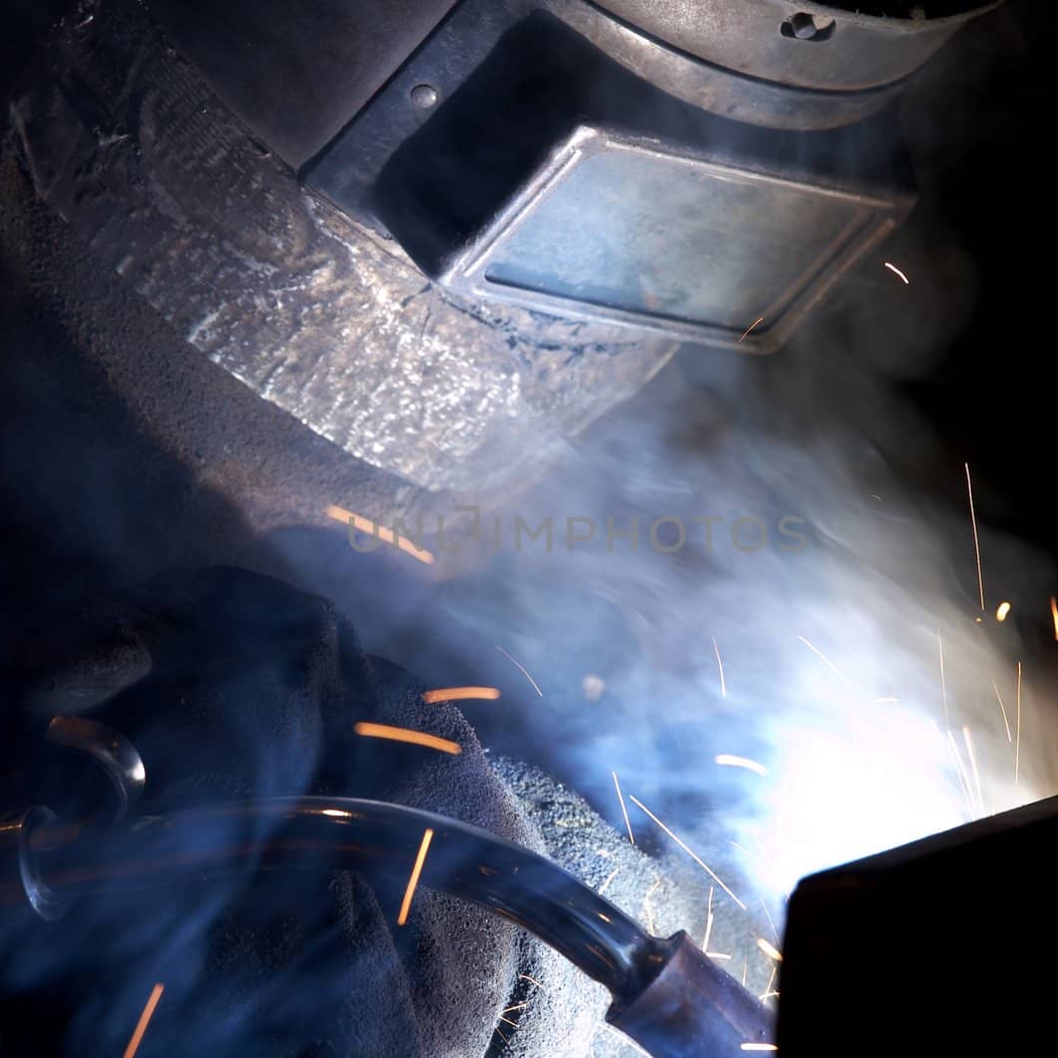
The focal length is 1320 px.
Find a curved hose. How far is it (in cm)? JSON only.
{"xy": [353, 850], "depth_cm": 35.6}
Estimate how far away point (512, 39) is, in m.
0.37
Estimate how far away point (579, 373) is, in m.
0.48
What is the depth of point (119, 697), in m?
0.41
